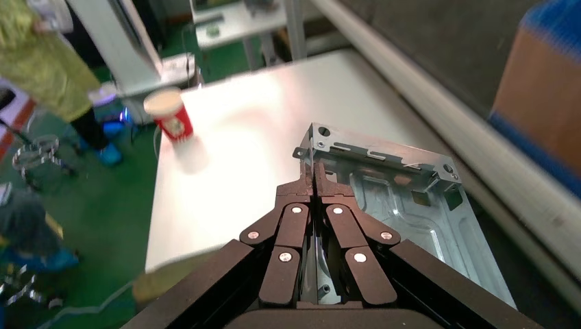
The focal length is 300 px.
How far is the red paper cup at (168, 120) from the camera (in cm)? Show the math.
Actual size: about 12.2 cm
Opposite edges: (159, 90), (175, 141)
Size in pixels = sqrt((175 - 159)^2 + (141 - 90)^2) = 53 px
Distance from the camera = focal length * actual size / size in pixels = 300 * 12.2 / 53 = 69.1 cm
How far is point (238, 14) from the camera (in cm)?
144.7
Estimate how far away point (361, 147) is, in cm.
18.1
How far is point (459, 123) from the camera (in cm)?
30.8
